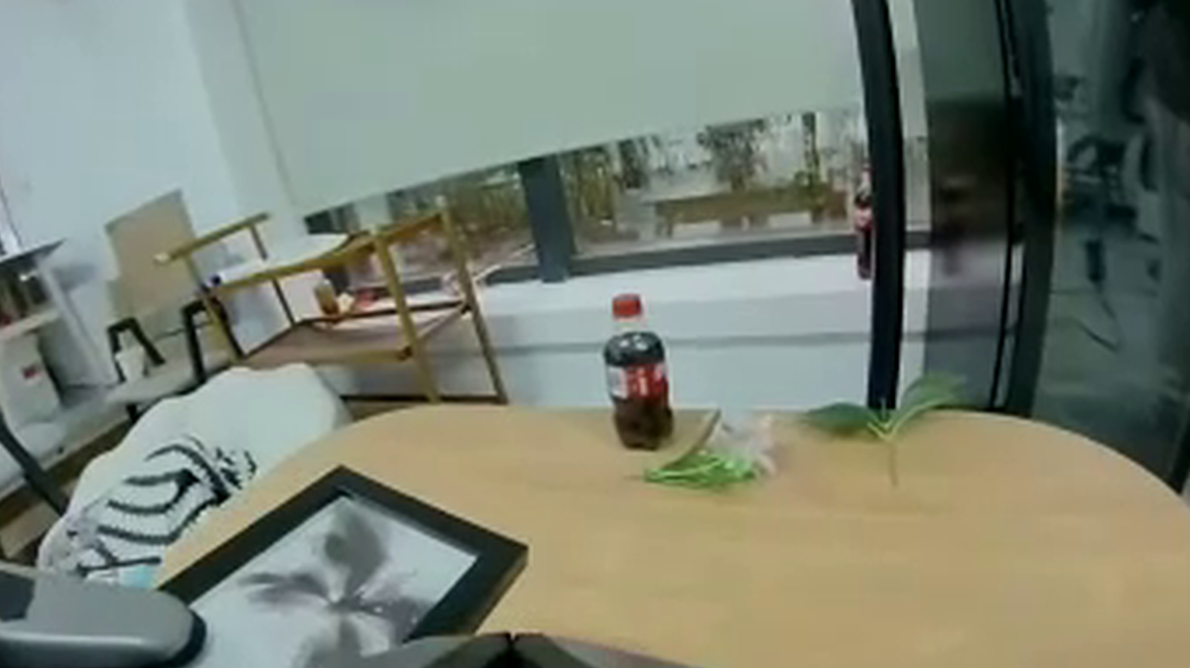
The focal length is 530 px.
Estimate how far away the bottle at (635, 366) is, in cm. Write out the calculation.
Actual size ≈ 14.9 cm
Edge pixels: (629, 294), (643, 444)
Apparent size = √((643 − 629)² + (444 − 294)²) = 151 px
Depth = focal length × actual size / apparent size = 530 × 14.9 / 151 = 52.3 cm
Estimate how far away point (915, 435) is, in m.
0.43
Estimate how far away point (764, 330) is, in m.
1.07
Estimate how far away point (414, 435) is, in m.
0.68
